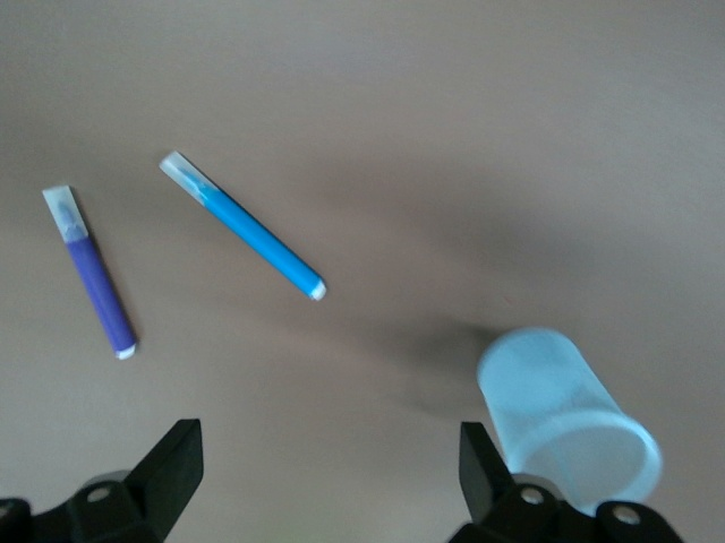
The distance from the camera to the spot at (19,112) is 27.0 centimetres.
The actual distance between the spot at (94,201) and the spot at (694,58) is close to 38.6 centimetres.
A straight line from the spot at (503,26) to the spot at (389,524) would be 43.2 centimetres long.
